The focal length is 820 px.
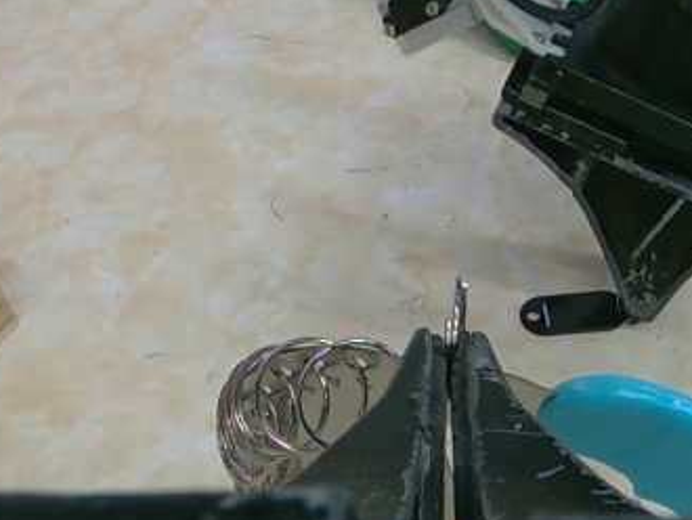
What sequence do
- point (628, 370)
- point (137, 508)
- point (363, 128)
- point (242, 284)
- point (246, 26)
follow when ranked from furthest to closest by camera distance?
point (246, 26)
point (363, 128)
point (242, 284)
point (628, 370)
point (137, 508)

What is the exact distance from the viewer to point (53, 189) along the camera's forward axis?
0.47 m

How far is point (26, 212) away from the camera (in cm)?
45.5

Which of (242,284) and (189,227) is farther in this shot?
(189,227)

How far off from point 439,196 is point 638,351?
0.14 meters

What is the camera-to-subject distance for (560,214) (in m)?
0.41

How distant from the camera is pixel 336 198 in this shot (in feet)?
1.44

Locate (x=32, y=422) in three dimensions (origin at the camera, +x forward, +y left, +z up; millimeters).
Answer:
(359, 129, -67)

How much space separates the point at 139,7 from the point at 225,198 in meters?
0.23

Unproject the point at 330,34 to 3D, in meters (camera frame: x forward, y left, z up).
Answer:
(0.557, 0.009, 0.152)

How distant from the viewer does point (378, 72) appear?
0.52 metres

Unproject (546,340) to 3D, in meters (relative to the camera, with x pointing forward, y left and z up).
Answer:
(0.357, -0.089, -0.036)

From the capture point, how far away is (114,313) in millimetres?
398

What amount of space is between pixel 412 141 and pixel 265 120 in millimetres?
91

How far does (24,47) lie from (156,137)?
155 mm

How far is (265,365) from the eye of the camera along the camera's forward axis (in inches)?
6.62

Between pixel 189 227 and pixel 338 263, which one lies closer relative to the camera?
pixel 338 263

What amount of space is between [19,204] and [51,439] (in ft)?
0.52

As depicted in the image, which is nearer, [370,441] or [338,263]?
[370,441]

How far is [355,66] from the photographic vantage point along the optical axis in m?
0.53

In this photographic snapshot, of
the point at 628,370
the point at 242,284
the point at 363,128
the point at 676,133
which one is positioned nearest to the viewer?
the point at 676,133

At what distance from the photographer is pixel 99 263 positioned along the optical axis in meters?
0.42

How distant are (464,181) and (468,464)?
1.180ft
